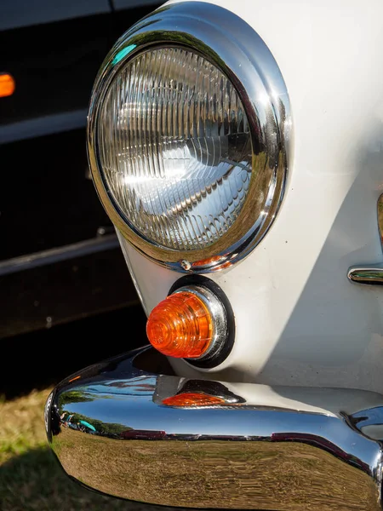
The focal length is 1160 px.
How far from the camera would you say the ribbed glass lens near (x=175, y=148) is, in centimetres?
~94.3 cm
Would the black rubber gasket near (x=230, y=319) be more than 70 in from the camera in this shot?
no
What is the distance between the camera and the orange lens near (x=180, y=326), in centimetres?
~94.8 cm
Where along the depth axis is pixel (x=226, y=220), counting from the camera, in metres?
~0.917 m
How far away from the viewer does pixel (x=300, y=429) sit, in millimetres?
~861 mm
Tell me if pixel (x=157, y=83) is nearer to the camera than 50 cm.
no
